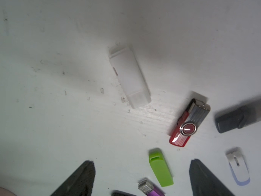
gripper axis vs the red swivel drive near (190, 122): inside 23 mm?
nope
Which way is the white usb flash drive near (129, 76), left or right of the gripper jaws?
Easy: left.
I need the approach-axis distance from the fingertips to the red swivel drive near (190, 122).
40 mm along the approach axis.
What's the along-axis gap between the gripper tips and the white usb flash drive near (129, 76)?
Approximately 47 mm.
